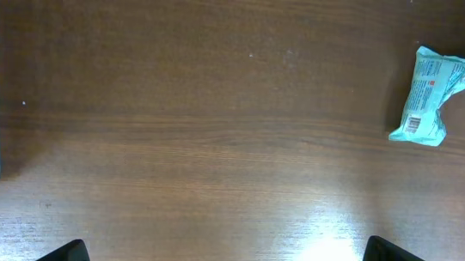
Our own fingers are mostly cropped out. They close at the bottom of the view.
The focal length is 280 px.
<question>Distance from the end of the fingers to the barcode at (x=413, y=121), please.</question>
<answer>Around 14.8 inches</answer>
